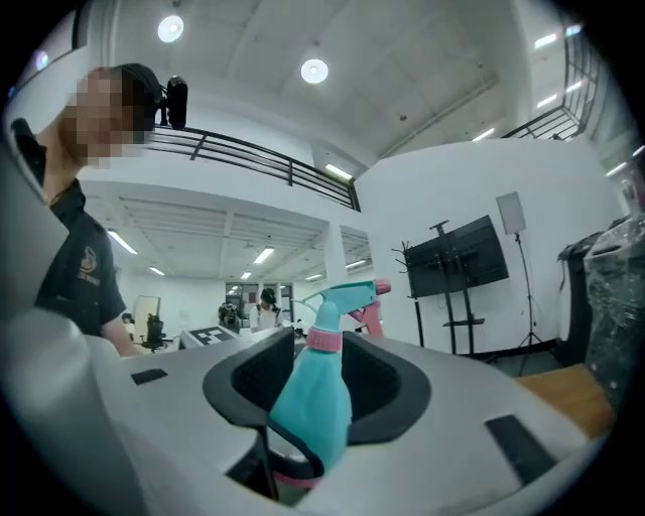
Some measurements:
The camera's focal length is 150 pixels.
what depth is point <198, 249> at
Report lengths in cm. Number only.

283

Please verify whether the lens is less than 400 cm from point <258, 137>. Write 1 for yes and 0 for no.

1

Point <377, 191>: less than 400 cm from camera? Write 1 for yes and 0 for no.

1

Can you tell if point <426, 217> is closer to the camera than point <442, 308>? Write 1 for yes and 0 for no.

0

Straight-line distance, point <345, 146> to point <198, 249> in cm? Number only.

467

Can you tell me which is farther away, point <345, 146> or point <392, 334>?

point <345, 146>

